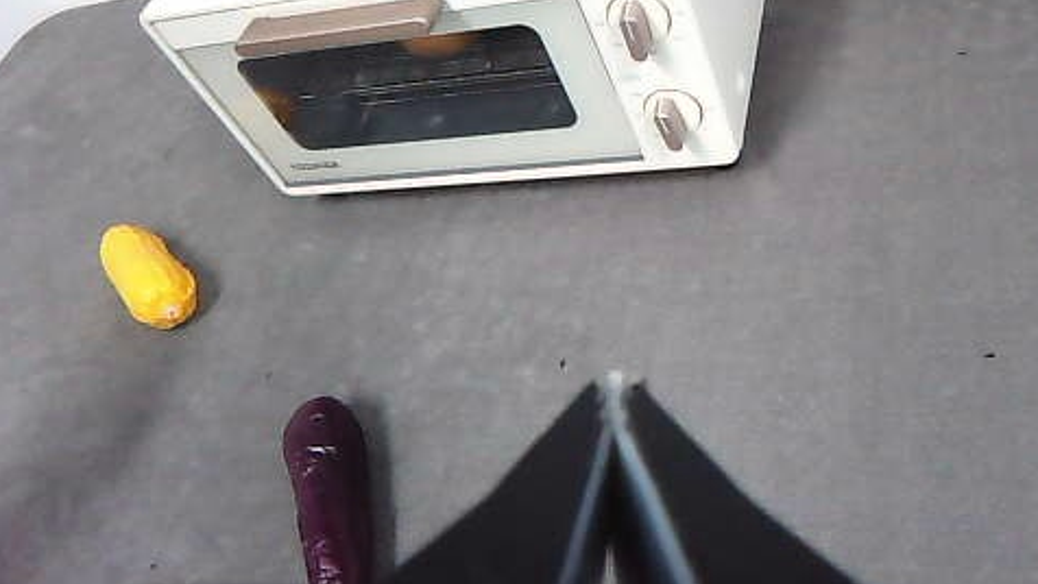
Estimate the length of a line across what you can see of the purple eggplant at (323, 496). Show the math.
Actual size: about 4.1 cm
Endpoints: (296, 500), (369, 491)
Apparent size = sqrt((369 - 296)^2 + (500 - 491)^2) = 74 px
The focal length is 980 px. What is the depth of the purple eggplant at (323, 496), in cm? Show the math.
Depth = focal length * actual size / apparent size = 980 * 4.1 / 74 = 54.3 cm
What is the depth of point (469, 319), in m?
0.652
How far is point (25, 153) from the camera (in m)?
0.949
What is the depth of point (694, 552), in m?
0.086
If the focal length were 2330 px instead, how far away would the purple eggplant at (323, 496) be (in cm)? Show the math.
Depth = focal length * actual size / apparent size = 2330 * 4.1 / 74 = 129.1 cm
